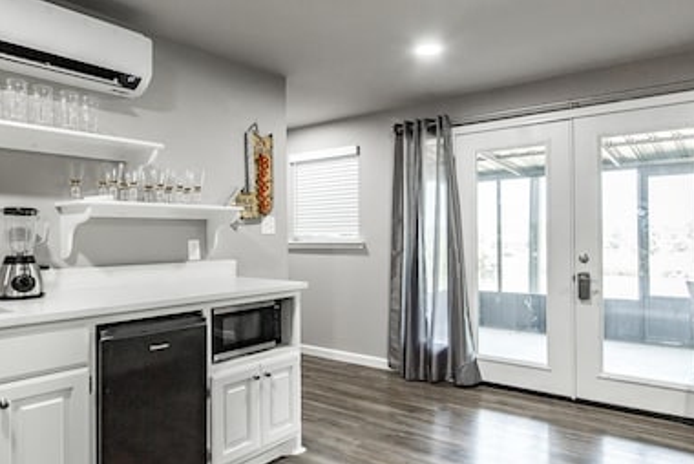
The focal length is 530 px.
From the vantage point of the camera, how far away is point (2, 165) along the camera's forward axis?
7.75 ft

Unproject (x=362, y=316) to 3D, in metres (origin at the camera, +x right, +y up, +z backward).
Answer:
(0.15, -0.80, -5.04)

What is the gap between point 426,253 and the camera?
14.8 ft

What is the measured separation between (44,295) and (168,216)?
764 mm

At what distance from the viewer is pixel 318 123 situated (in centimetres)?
542

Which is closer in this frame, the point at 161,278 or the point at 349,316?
the point at 161,278

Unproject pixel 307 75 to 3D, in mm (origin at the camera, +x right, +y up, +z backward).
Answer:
(-289, 1148, -3888)

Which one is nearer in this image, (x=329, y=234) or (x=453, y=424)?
(x=453, y=424)

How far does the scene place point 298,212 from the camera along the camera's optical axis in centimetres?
560

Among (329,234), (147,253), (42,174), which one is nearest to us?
(42,174)

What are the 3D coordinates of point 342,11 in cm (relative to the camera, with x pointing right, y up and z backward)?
(-3, 117, -282)

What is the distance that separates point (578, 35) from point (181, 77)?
7.81 feet

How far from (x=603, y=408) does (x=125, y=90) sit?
12.1ft

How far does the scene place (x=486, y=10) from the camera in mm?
2793

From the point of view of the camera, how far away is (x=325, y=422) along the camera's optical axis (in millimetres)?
3438

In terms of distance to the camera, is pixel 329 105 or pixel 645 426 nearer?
pixel 645 426

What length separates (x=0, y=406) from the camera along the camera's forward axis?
5.84 ft

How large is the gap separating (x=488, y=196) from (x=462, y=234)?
1.23 feet

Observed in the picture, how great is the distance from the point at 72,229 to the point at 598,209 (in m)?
3.32

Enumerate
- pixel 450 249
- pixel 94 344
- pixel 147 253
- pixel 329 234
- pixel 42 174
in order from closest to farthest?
pixel 94 344 → pixel 42 174 → pixel 147 253 → pixel 450 249 → pixel 329 234

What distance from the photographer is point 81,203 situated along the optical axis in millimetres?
2405

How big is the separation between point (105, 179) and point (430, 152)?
274cm

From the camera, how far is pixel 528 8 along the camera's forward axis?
2775 millimetres
